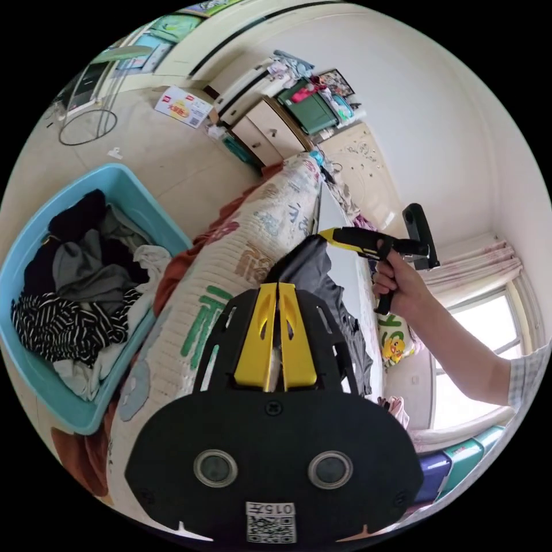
The spot at pixel (252, 387) sits 0.060 m from the camera.
The spot at pixel (397, 199) lies at roughly 1.554 m from the camera.
Of the spot at pixel (406, 189) and the spot at pixel (234, 248), the camera is farther from the spot at pixel (406, 189).
